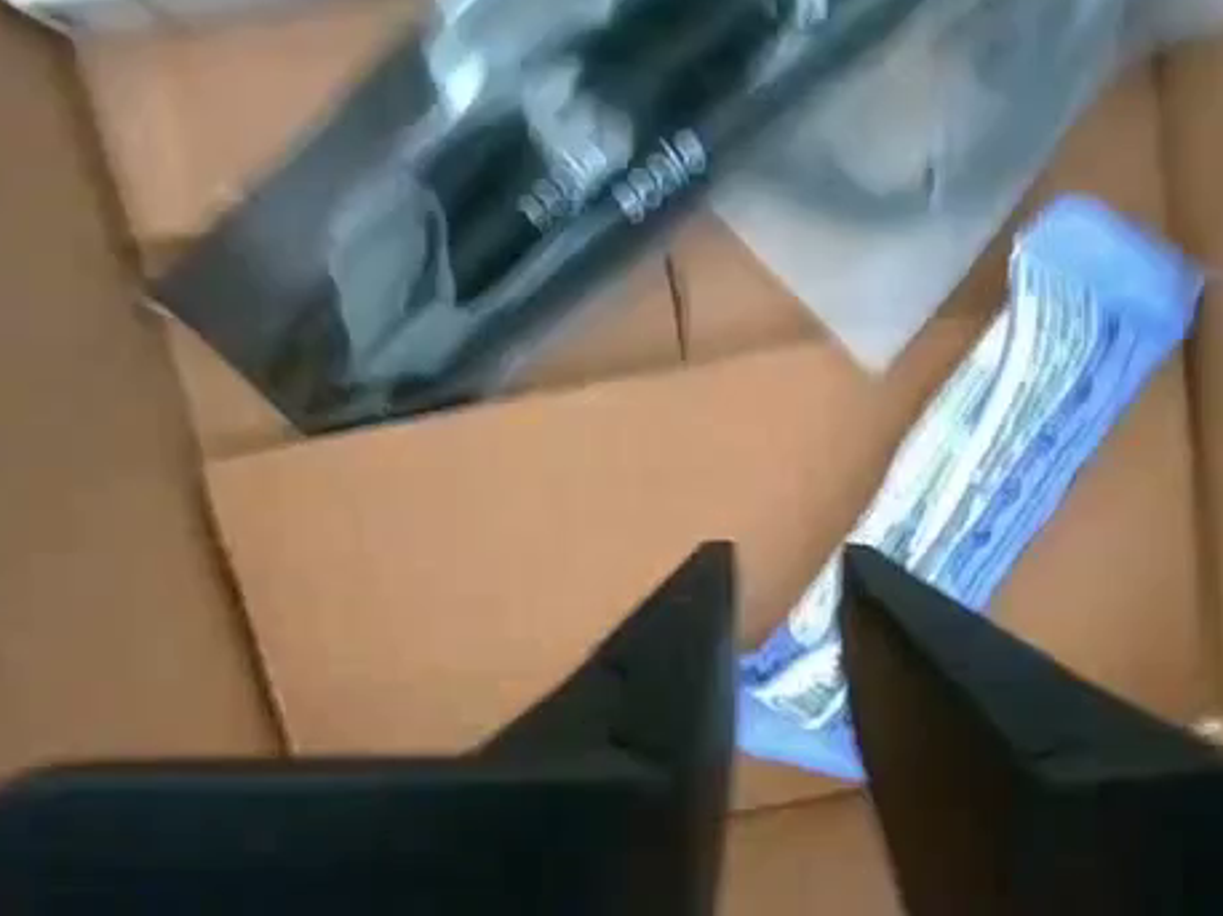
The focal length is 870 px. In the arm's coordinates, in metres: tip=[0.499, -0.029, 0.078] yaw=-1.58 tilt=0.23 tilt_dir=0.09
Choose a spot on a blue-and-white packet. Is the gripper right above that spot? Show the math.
Blue-and-white packet: pixel (994, 476)
Where the gripper would land: (767, 470)
Offset right in the image: about 0.047 m
Offset up in the image: about -0.001 m
Image right, in the arm's axes = (cos(yaw), sin(yaw)) = (cos(-1.58), sin(-1.58)) = (-0.009, -1.000)
Image up, in the arm's axes = (-sin(yaw), cos(yaw)) = (1.000, -0.009)
Move = offset right * image right + offset up * image up = 0.047 * (-0.009, -1.000) + (-0.001) * (1.000, -0.009) = (-0.001, -0.047) m
New position = tip + move = (0.499, -0.029) + (-0.001, -0.047) = (0.498, -0.076) m
Length of the move = sqrt((-0.001)^2 + (-0.047)^2) = 0.047 m
Lined up (within 0.02 m)? 0.047 >= 0.02, so no
